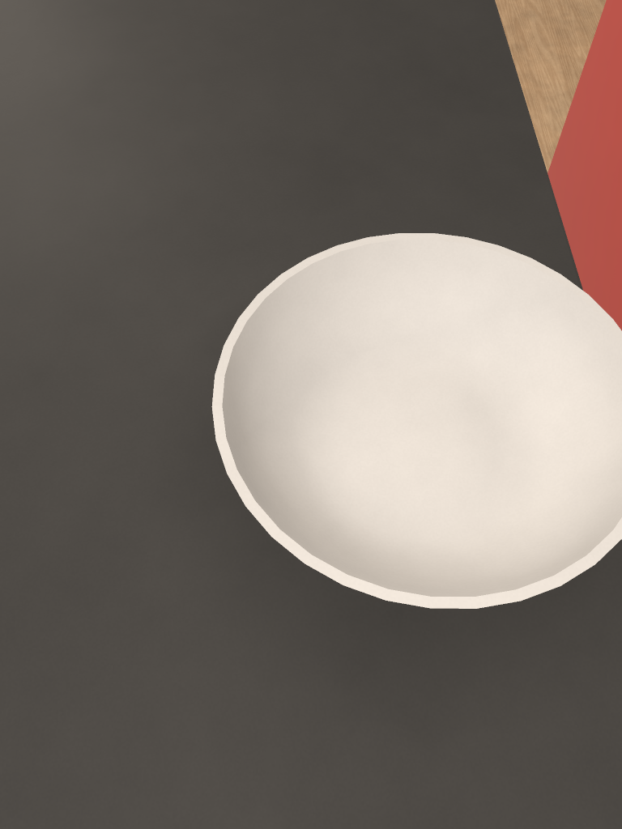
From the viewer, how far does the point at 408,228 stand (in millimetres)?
295

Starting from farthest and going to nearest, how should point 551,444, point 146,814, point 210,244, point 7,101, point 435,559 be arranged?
1. point 7,101
2. point 210,244
3. point 551,444
4. point 435,559
5. point 146,814

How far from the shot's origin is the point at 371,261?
249 mm

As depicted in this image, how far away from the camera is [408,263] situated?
0.823 ft

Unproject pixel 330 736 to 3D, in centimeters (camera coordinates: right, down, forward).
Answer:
(0.5, 8.7, 19.5)

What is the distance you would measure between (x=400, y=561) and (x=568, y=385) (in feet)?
0.271

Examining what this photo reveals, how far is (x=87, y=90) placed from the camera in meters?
0.345

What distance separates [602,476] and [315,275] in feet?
0.363

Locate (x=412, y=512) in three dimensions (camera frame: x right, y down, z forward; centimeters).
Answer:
(3.2, 3.1, 22.5)

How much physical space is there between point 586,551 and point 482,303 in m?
0.098

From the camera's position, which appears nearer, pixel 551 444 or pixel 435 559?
pixel 435 559

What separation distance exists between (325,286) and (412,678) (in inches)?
5.04

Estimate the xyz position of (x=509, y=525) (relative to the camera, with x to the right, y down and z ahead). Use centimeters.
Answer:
(6.1, 3.4, 22.0)

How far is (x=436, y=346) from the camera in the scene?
25.6cm

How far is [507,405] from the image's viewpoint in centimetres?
24.6

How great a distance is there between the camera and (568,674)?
204mm

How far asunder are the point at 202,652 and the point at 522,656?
0.300ft

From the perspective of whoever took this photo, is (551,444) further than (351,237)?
No

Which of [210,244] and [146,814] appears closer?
[146,814]

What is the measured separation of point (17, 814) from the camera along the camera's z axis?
18.6 centimetres

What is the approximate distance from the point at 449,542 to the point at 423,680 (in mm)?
41

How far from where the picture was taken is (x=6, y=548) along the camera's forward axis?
8.82 inches

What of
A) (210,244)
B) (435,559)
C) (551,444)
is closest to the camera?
(435,559)
